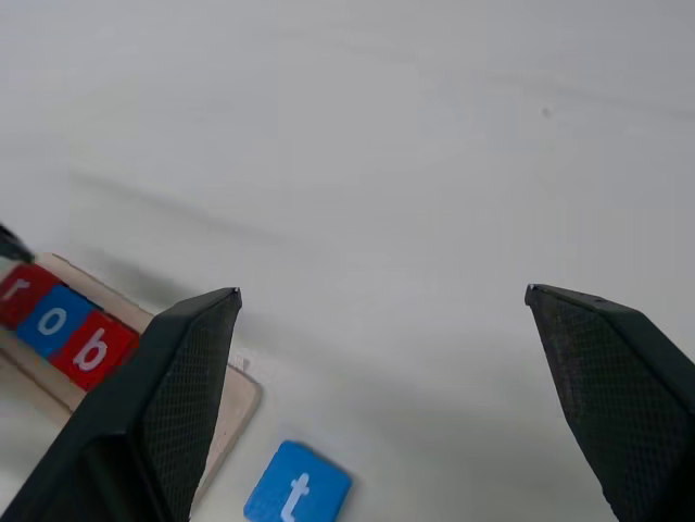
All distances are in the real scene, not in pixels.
point x=648, y=385 to point x=81, y=317 dist:
8.6 inches
depth order point x=98, y=333 vs point x=141, y=495 - farther:
Point x=98, y=333
range to point x=648, y=385:
2.5 inches
straight-line distance point x=98, y=333 to point x=172, y=389:
6.2 inches
point x=172, y=389 or point x=248, y=425 farther away:
Point x=248, y=425
point x=81, y=317 vs point x=613, y=317 nearer camera:
Point x=613, y=317
measured distance point x=248, y=425 to point x=613, y=317:
6.2 inches
